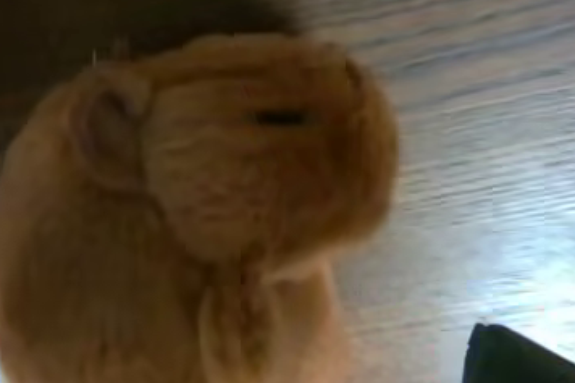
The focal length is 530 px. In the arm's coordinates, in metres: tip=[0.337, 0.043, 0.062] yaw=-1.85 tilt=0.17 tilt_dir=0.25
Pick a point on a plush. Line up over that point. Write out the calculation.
Plush: at (186, 238)
Spot straight below the gripper: (229, 342)
Gap right in the picture ≈ -0.008 m
Gap up in the picture ≈ 0.017 m
Picture right, in the arm's axes = (cos(yaw), sin(yaw)) = (cos(-1.85), sin(-1.85)) = (-0.276, -0.961)
Picture up, in the arm's axes = (-sin(yaw), cos(yaw)) = (0.961, -0.276)
Move = gap right · picture right + gap up · picture up = -0.008 · (-0.276, -0.961) + 0.017 · (0.961, -0.276) = (0.019, 0.003) m
Target = tip + move = (0.337, 0.043) + (0.019, 0.003) = (0.356, 0.046) m
Distance to move = √(0.019² + 0.003²) = 0.019 m
Lined up to begin with (within 0.02 m)? 0.019 < 0.02, so yes
